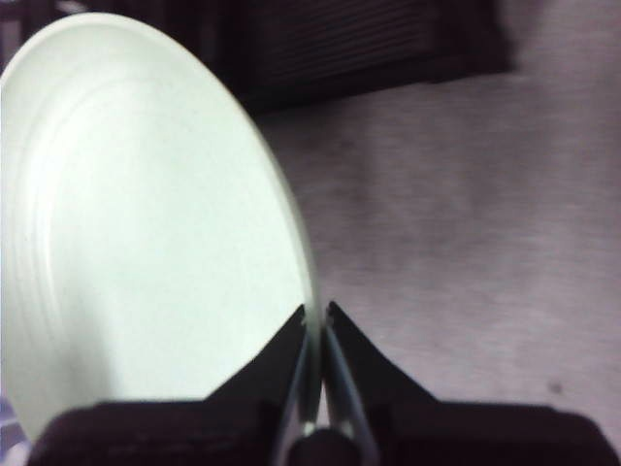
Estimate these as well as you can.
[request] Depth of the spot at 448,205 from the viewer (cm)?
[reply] About 23.7 cm
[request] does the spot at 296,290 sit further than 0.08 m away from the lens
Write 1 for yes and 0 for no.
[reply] 1
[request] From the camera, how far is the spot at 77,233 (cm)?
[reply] About 21.5 cm
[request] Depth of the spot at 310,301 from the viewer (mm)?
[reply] About 117 mm
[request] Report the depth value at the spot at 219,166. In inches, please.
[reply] About 6.3 in
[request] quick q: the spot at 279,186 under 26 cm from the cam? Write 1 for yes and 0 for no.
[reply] 1
